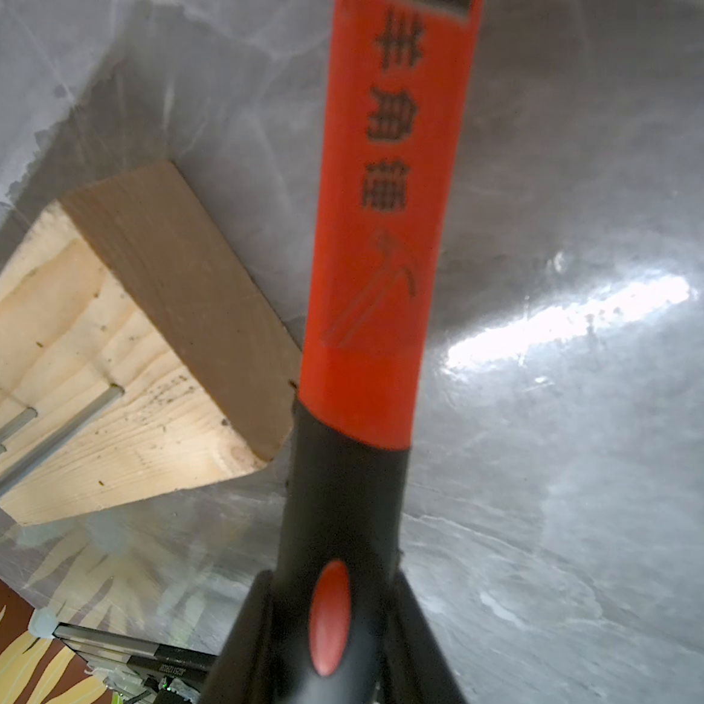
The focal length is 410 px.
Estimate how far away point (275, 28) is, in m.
0.090
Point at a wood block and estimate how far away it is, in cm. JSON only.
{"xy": [123, 298], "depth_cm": 9.5}
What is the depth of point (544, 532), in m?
0.142
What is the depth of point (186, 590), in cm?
30.6
